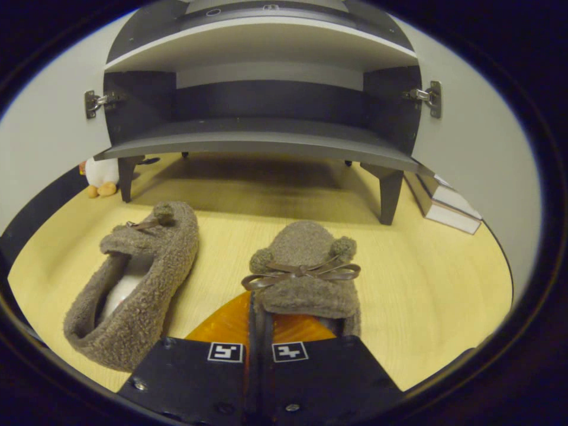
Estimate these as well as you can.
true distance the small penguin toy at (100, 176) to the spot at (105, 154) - 16 centimeters
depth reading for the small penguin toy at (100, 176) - 27 centimeters
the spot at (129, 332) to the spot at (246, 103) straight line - 51 centimeters
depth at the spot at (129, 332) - 7 centimeters
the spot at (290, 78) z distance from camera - 34 centimeters
